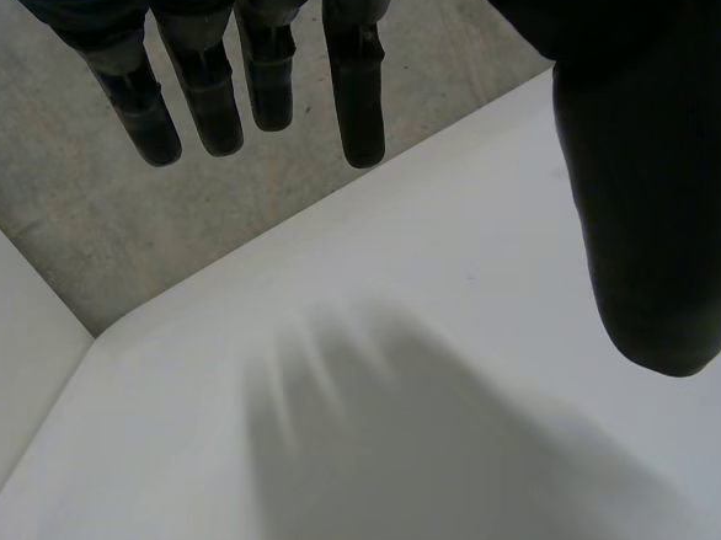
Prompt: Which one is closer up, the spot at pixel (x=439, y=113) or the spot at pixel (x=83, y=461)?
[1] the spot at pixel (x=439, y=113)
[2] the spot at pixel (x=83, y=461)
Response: 2

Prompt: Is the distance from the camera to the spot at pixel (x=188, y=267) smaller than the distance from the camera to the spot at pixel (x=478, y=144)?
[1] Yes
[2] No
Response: 2

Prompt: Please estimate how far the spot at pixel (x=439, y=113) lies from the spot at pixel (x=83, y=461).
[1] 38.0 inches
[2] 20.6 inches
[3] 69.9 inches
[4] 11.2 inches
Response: 2

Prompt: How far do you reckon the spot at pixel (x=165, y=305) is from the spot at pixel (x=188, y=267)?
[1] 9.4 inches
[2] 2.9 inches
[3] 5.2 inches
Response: 2

